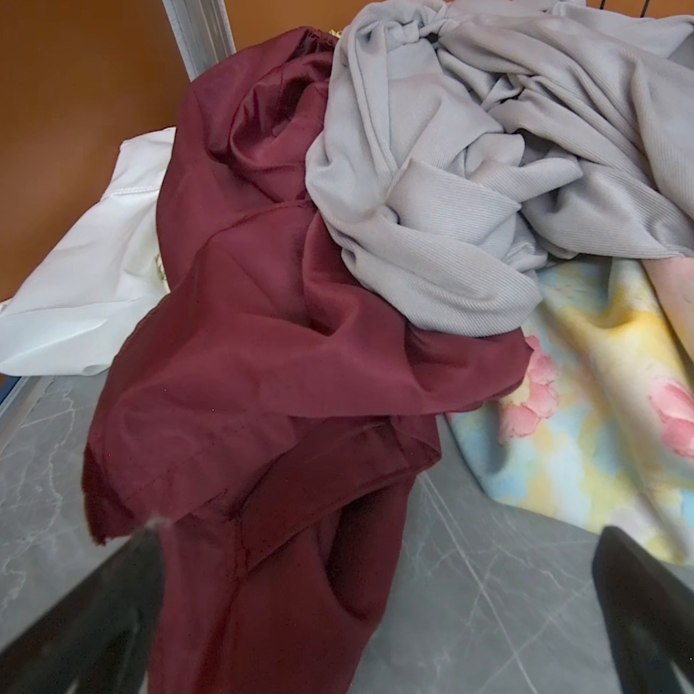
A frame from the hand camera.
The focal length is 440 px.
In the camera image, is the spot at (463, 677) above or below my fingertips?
Below

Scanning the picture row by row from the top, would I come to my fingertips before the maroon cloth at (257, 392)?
No

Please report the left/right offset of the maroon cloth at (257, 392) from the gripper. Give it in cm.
Left by 4.1 cm

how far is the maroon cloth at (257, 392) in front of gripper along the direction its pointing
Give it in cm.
~5.9 cm

